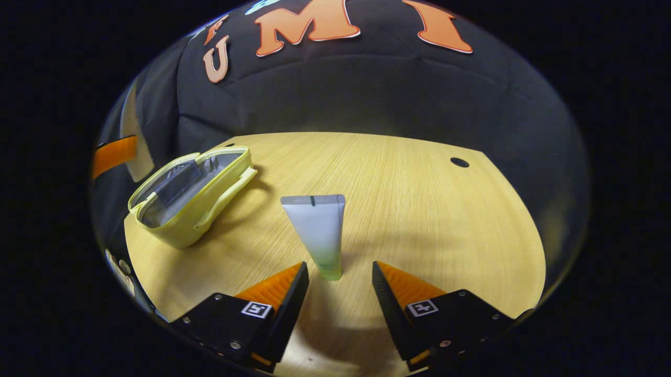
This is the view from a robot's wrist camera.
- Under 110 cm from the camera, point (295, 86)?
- Yes
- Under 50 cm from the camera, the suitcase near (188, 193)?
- Yes
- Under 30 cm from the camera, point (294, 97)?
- No
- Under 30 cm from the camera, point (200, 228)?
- Yes
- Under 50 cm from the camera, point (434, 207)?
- Yes
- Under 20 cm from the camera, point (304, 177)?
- No
